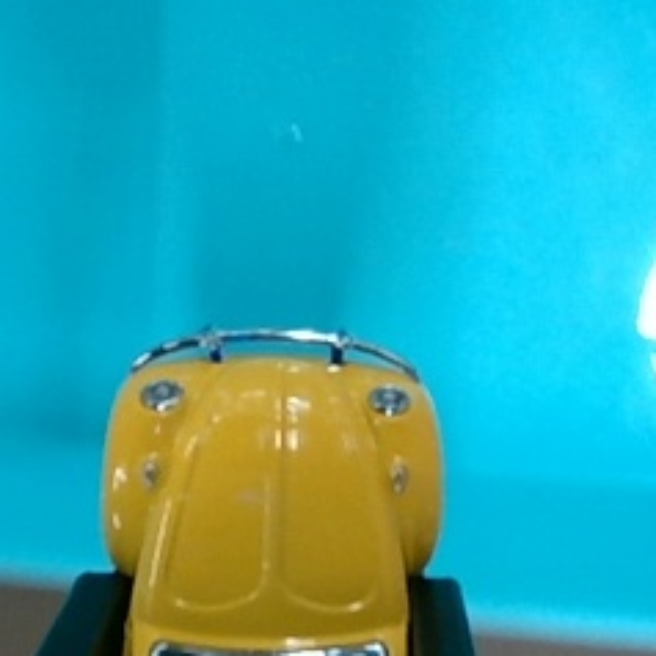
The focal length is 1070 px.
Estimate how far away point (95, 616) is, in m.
0.14
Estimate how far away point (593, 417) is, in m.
0.35
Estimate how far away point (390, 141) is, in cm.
35.6
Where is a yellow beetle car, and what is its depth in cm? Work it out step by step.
Pixel: (274, 456)
Edges: (130, 606), (406, 606)
Span in the image = 406 - 130 = 276 px
True span ≈ 3.5 cm
Distance = focal length × true span / span in the image = 1070 × 3.5 / 276 = 13.6 cm
